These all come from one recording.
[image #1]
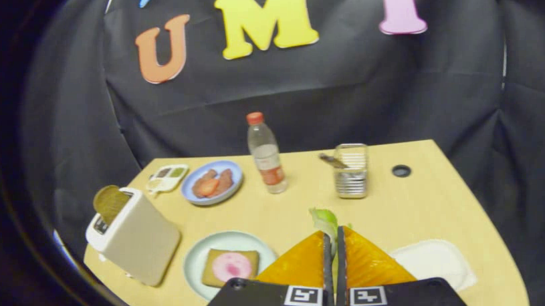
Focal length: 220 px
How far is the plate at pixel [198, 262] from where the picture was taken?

0.388 m

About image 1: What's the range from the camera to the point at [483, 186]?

0.638 m

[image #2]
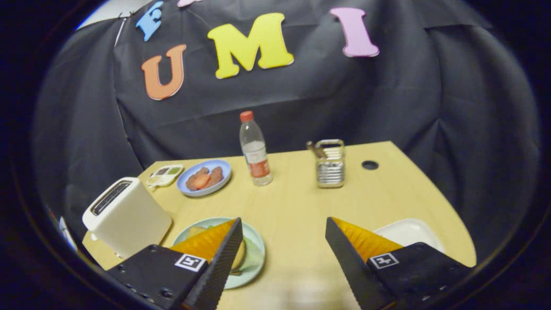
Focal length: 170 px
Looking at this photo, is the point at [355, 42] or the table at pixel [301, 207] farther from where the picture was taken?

the point at [355, 42]

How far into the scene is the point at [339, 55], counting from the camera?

0.563 m

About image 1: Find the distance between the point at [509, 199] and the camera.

0.440 m

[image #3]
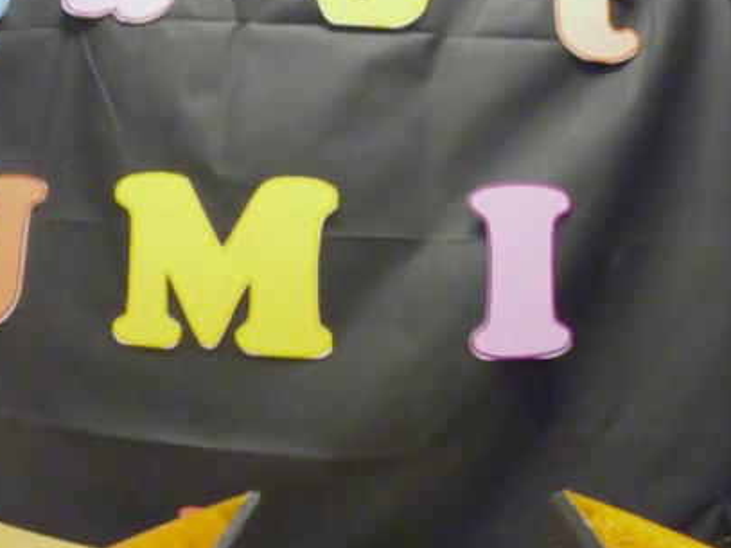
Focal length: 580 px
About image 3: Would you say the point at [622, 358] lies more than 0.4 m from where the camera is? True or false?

true

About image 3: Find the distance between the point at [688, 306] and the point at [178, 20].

1.053 m

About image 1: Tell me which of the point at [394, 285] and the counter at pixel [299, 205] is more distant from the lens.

the counter at pixel [299, 205]

